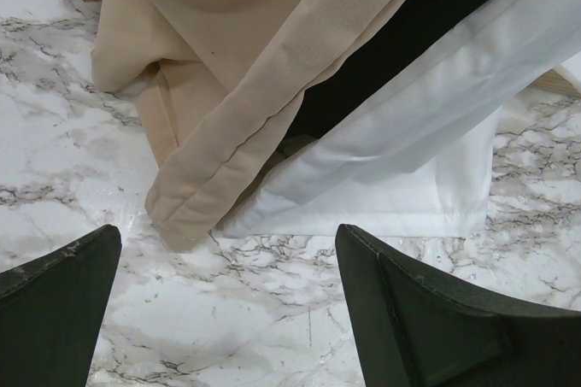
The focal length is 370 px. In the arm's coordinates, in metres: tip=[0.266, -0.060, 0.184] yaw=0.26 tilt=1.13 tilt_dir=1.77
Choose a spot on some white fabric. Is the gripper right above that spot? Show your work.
White fabric: at (525, 34)
Going straight down, the gripper lands at: (209, 258)
Error right in the image ≈ 0.092 m
Error up in the image ≈ 0.061 m
Image right, in the arm's axes = (cos(yaw), sin(yaw)) = (cos(0.26), sin(0.26)) = (0.966, 0.257)
Image up, in the arm's axes = (-sin(yaw), cos(yaw)) = (-0.257, 0.966)
Move = error right × image right + error up × image up = 0.092 × (0.966, 0.257) + 0.061 × (-0.257, 0.966) = (0.073, 0.083) m
Target = tip + move = (0.266, -0.060) + (0.073, 0.083) = (0.339, 0.023) m
Distance to move = √(0.073² + 0.083²) = 0.111 m
Lined up (within 0.02 m)? 0.111 ≥ 0.02, so no
